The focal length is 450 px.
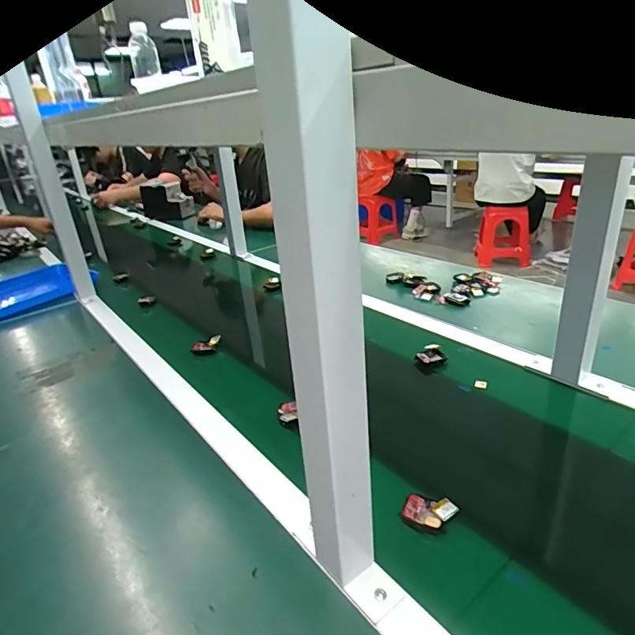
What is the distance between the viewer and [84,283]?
1046mm

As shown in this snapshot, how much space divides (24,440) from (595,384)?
789mm

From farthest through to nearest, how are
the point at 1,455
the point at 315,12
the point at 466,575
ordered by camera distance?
the point at 1,455
the point at 466,575
the point at 315,12

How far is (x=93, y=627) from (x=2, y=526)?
192mm

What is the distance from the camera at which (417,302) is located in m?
0.948

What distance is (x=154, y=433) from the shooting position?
60.5cm

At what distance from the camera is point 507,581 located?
40.0 centimetres

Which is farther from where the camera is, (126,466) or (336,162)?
(126,466)

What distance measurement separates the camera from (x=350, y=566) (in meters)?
0.395

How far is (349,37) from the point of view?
9.45 inches

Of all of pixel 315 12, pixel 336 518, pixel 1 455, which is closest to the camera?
pixel 315 12

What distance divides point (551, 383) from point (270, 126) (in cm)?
57.8

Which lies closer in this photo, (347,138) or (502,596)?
(347,138)

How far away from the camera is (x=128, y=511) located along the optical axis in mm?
499

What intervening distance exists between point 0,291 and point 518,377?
3.906 feet

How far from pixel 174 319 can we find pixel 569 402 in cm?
77.5

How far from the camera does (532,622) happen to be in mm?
386

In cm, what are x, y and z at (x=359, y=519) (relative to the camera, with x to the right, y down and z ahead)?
(3.6, 17.0, 37.8)

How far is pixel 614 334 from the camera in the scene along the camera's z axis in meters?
0.718

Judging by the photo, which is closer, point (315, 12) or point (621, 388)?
point (315, 12)

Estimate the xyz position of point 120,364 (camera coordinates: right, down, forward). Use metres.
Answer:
(-0.342, 0.082, 0.782)

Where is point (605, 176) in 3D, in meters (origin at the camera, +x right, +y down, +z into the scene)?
(0.332, -0.163, 0.518)

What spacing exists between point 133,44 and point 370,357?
1.050 m
